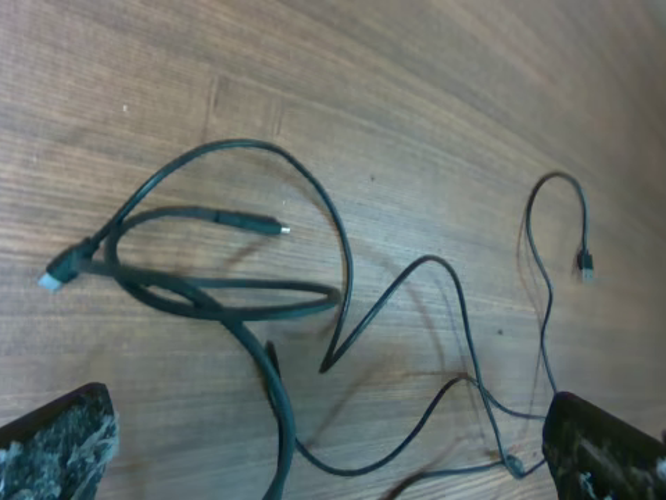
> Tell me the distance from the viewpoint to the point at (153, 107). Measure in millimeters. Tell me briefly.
The point at (153, 107) sits 198 mm from the camera.
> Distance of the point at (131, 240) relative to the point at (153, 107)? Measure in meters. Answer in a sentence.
In the real scene, the point at (153, 107) and the point at (131, 240) are separated by 0.059 m, point to point.
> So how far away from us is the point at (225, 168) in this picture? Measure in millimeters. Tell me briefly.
The depth of the point at (225, 168) is 221 mm.
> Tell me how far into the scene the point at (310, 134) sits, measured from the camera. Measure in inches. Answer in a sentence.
From the lens, the point at (310, 134) is about 9.9 in away.
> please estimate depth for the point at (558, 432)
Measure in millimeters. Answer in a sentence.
The distance between the lens and the point at (558, 432) is 90 mm.
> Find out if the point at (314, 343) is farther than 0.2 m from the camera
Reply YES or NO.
YES
